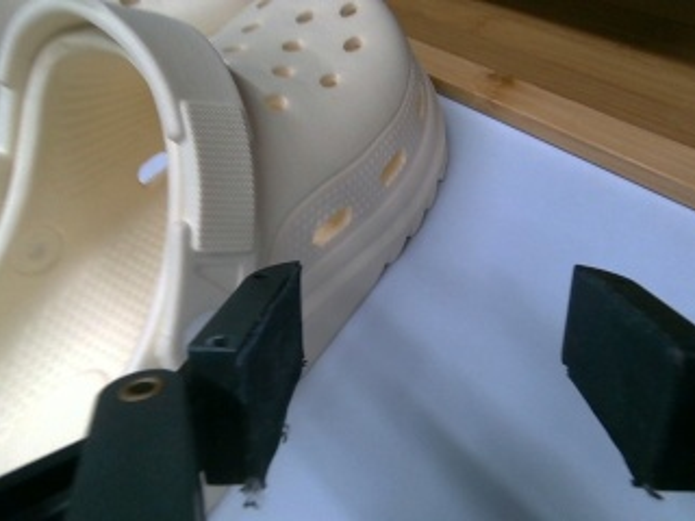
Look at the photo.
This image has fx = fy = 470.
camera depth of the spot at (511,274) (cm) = 17.5
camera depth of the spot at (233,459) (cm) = 7.2
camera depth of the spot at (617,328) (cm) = 7.8
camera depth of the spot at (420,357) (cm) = 16.6
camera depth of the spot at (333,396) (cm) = 16.5
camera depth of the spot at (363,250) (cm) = 17.2
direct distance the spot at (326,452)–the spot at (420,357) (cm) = 4.5
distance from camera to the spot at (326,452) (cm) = 15.6
